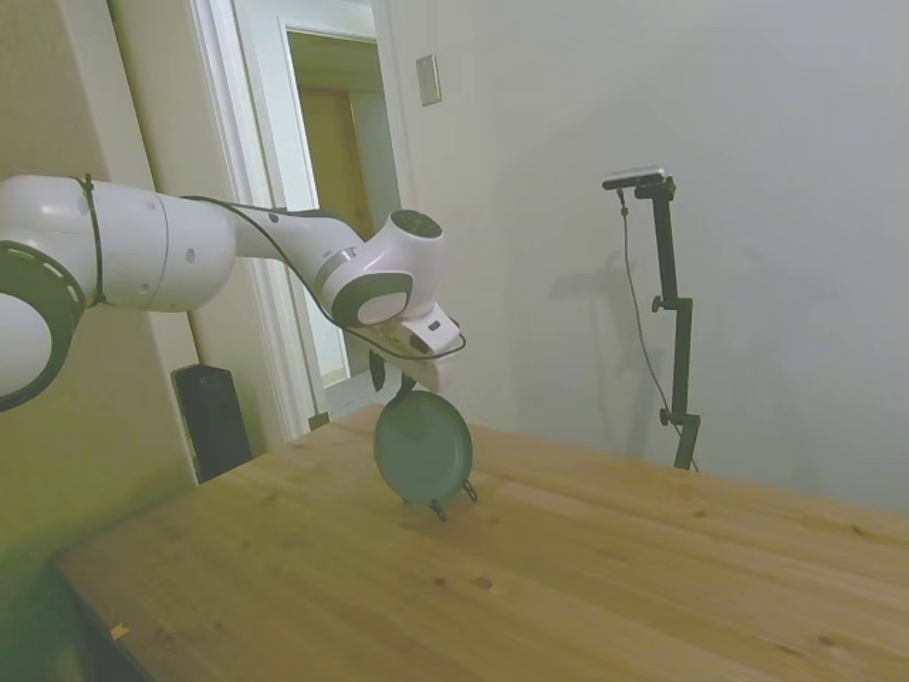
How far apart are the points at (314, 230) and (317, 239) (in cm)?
1.5
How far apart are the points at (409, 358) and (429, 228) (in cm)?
21.7
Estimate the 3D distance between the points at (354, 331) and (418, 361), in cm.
13.0
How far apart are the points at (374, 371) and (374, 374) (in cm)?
0.7
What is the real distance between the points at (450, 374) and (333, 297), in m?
0.240
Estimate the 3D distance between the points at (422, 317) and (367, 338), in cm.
13.6
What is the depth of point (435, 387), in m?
0.825
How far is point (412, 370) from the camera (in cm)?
84.1
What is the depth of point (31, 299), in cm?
36.5
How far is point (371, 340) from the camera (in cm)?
86.8
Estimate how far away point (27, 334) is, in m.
0.358
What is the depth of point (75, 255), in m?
0.426
